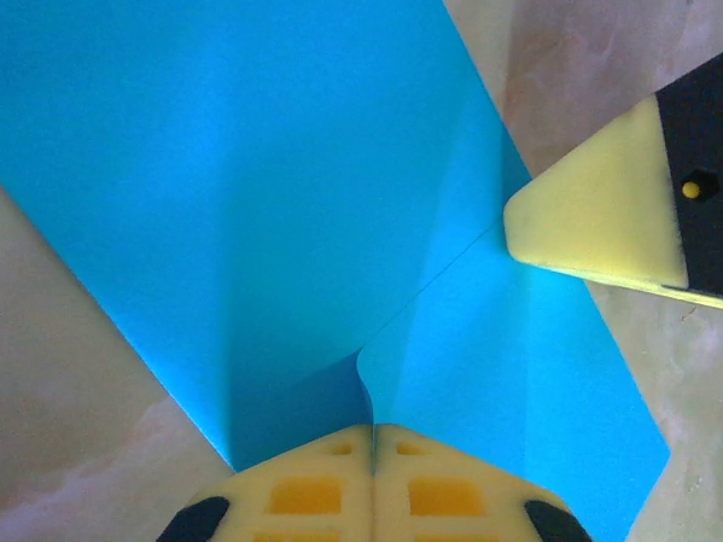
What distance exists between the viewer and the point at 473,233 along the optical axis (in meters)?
0.114

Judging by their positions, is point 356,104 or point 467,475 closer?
point 467,475

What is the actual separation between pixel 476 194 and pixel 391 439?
0.062m

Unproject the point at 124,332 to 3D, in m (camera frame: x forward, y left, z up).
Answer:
(0.077, 0.039, -0.010)

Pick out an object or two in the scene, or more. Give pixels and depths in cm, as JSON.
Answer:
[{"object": "thin turquoise-blue square paper sheet", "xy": [285, 165], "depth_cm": 9.2}]

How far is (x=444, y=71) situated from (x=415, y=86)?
0.010 metres

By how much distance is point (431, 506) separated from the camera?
7.3 centimetres

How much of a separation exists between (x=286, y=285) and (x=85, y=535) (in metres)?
0.051

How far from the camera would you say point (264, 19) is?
9.2 cm

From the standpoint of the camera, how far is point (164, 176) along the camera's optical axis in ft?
0.268

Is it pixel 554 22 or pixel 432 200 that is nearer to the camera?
pixel 432 200

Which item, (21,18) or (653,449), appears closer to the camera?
(21,18)

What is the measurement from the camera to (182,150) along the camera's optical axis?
83 millimetres

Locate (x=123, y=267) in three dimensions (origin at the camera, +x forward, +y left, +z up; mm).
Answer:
(78, 39, 1)

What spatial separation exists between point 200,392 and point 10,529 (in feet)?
0.103

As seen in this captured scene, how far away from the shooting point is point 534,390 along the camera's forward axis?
119 millimetres

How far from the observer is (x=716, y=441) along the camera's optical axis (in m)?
0.160

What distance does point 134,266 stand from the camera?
0.079 metres
